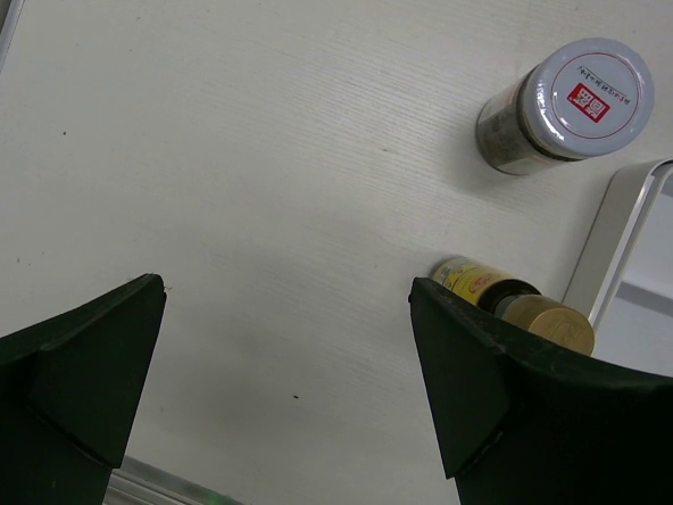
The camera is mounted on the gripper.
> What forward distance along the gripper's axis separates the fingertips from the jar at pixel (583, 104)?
11.7 cm ahead.
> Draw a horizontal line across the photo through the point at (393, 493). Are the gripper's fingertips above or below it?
The gripper's fingertips appear above the point at (393, 493) in the photo.
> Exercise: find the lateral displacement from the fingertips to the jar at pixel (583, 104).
Should be 15.1 cm right.
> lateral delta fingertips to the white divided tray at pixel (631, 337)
I'd say 24.1 cm right.
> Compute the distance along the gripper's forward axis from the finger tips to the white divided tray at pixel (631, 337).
It's 6.4 cm.
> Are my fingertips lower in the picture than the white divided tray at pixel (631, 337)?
No.
